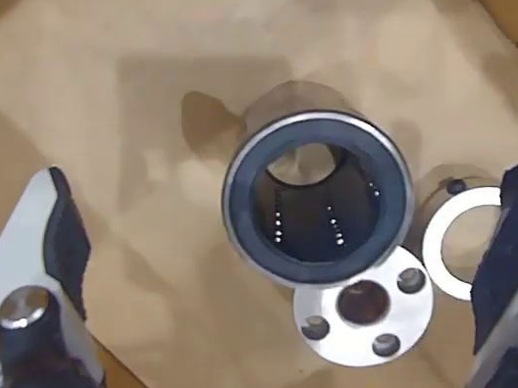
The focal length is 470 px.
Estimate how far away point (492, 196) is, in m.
0.184
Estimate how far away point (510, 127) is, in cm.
19.3
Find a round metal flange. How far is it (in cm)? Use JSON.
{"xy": [369, 319], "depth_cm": 18.7}
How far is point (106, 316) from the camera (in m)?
0.205
